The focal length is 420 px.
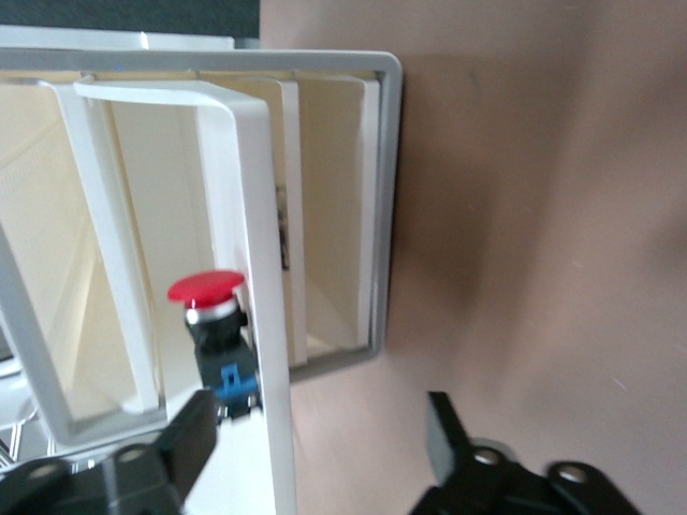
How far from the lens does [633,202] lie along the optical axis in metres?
0.178

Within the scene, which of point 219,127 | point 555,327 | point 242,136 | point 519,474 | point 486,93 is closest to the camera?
point 519,474

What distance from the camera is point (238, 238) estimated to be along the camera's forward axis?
19.7 centimetres

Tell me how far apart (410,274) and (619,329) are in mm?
181

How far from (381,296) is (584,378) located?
0.205m

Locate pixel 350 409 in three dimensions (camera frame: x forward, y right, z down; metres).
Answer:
(0.544, 0.005, 0.193)

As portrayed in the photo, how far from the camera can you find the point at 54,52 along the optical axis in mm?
221

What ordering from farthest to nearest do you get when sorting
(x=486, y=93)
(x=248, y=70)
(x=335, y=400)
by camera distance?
(x=335, y=400), (x=248, y=70), (x=486, y=93)

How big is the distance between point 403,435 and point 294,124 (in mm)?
309

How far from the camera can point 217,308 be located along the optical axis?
21.1 cm

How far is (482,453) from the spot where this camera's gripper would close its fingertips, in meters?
0.073

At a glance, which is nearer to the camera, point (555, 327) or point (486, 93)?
point (555, 327)

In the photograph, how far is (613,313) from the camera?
0.637ft

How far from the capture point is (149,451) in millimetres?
112

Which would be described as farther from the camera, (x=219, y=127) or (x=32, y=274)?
(x=32, y=274)

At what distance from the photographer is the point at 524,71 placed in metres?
0.219

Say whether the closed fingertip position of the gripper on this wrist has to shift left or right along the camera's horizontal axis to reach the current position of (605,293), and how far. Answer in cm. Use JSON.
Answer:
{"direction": "right", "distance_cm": 13.3}

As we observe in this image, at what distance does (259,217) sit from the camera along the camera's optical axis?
161 millimetres

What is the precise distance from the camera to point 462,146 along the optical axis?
0.894 feet

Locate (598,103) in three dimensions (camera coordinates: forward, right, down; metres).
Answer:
(0.186, 0.113, -0.071)

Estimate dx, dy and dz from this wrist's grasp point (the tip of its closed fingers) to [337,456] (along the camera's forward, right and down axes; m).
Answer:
(0.462, -0.004, 0.232)

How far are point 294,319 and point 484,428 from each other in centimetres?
17.5

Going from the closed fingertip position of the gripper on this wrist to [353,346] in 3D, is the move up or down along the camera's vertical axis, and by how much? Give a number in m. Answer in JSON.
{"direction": "down", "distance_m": 0.025}

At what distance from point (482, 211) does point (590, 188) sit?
0.248 ft

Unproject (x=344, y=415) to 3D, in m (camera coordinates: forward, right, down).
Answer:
(0.571, -0.004, 0.211)

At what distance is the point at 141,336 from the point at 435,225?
0.772 ft

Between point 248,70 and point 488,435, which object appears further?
point 488,435
